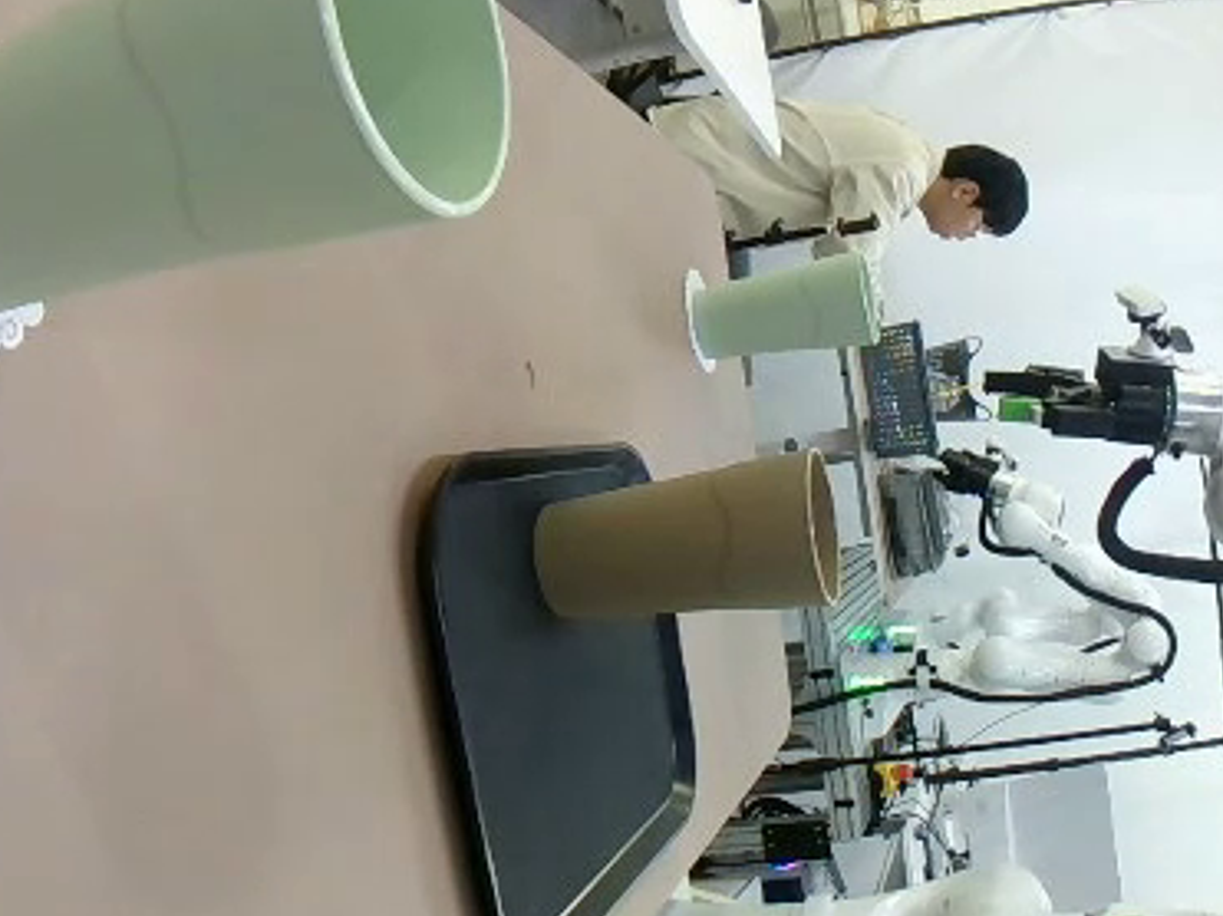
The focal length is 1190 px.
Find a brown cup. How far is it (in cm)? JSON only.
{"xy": [740, 535], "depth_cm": 60.2}
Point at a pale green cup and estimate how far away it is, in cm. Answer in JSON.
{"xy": [285, 80], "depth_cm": 19.8}
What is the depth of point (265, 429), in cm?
41.7
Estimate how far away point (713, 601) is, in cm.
62.5
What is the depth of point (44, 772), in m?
0.285
